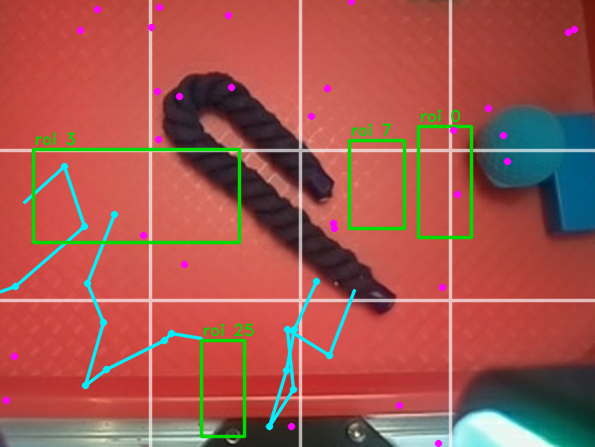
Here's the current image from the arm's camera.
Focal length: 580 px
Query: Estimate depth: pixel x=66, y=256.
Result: 0.284 m.
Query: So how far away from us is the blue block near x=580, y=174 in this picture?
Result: 0.305 m.
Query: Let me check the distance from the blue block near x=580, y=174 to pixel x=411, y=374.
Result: 0.135 m.
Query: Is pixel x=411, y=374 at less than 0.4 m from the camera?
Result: Yes.
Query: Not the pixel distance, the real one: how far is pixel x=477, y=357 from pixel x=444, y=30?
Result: 0.177 m.
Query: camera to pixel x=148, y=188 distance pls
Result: 0.294 m.
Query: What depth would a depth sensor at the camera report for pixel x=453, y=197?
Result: 0.310 m.
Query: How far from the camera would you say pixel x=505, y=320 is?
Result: 0.305 m.
